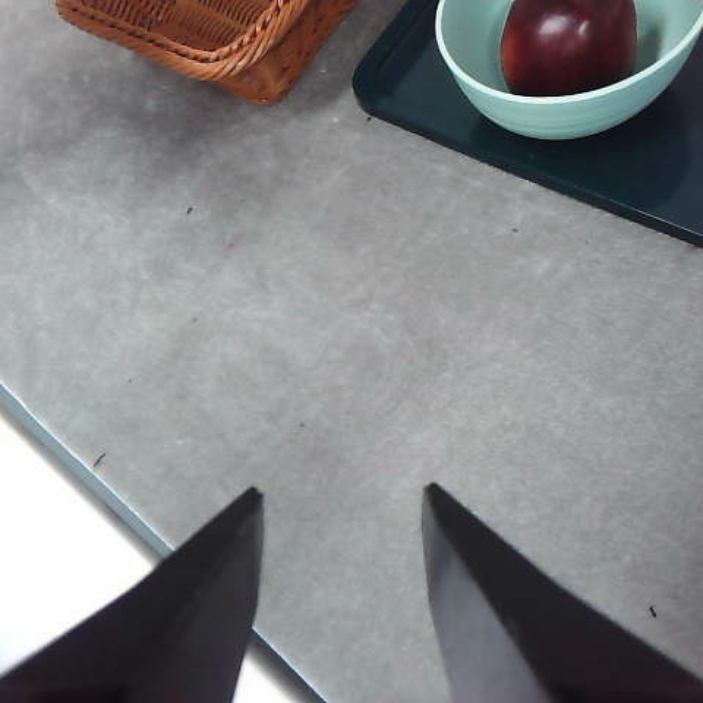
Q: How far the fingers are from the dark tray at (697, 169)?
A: approximately 27.3 cm
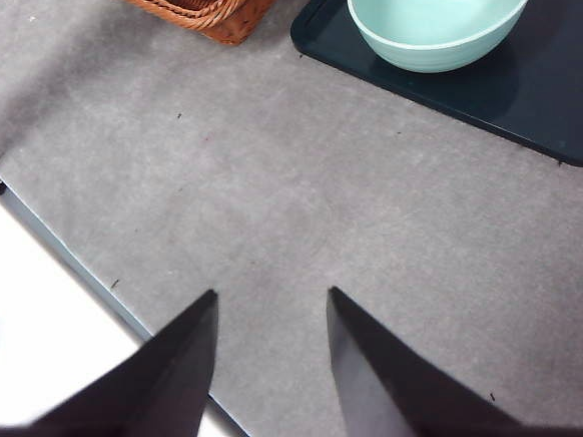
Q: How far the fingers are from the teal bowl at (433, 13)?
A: approximately 32.4 cm
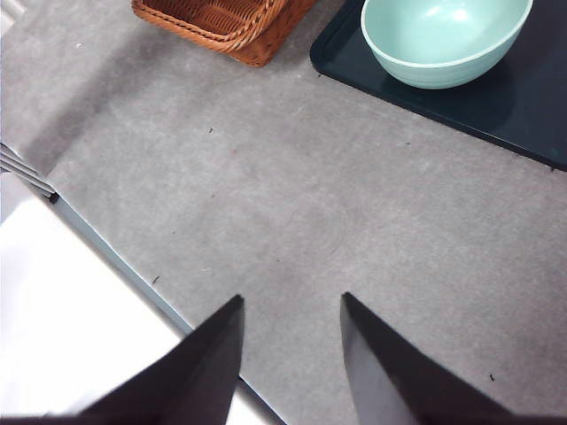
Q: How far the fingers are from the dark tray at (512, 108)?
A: approximately 27.3 cm
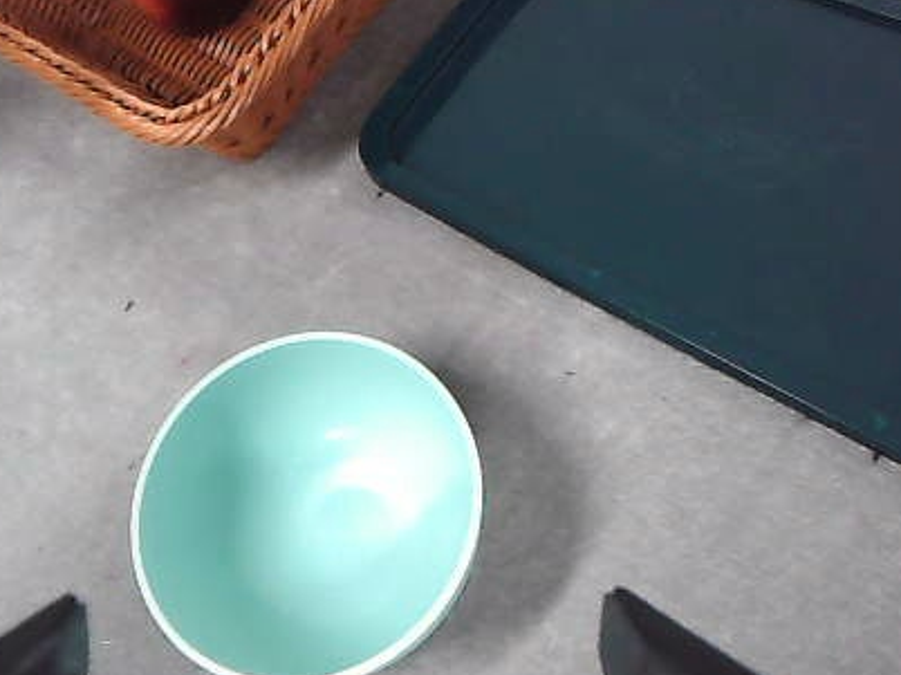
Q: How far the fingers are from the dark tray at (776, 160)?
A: approximately 32.3 cm
